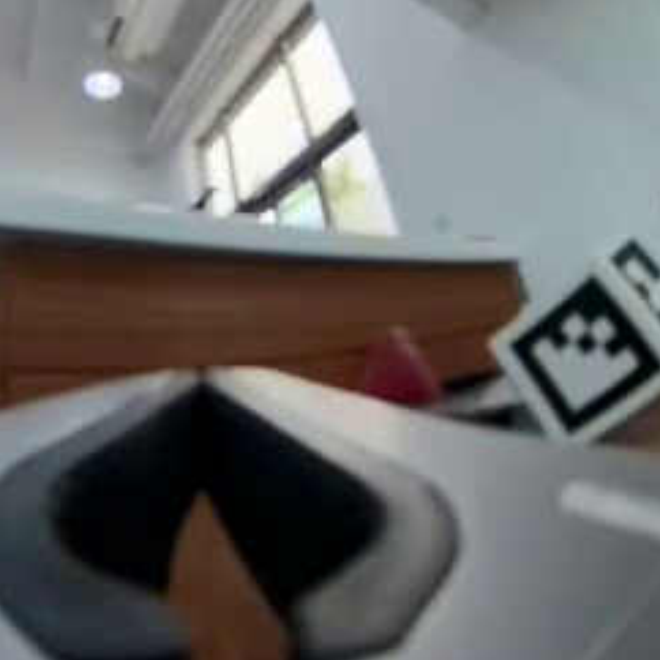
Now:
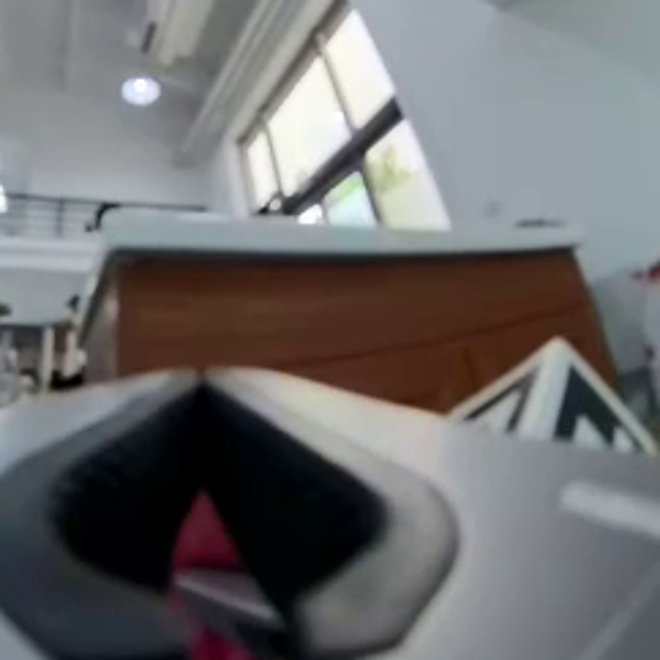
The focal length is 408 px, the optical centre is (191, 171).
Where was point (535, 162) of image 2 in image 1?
[486, 180]
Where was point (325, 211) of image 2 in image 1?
[278, 216]
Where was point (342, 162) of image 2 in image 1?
[298, 169]
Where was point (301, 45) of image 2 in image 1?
[266, 51]
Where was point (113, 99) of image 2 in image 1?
[74, 91]
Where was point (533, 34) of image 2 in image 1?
[492, 56]
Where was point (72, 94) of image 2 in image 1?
[32, 83]
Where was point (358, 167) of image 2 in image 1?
[313, 175]
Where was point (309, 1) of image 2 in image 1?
[277, 8]
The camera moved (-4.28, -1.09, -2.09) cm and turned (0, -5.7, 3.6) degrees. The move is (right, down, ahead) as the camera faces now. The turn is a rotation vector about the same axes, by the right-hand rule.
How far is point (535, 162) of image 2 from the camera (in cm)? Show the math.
Match in image 1: (486, 180)
Lens distortion: too large to triangulate
Estimated depth ≈ 210.6 cm
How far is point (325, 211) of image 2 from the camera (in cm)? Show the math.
Match in image 1: (278, 216)
Lens distortion: small
Corrected for the turn = (278, 216) rotated by (0, 5.7, -3.6) degrees = (324, 210)
Parallax in x = 324 - 325 = -1 px, too small to triangulate
Estimated depth ≈ 469.1 cm
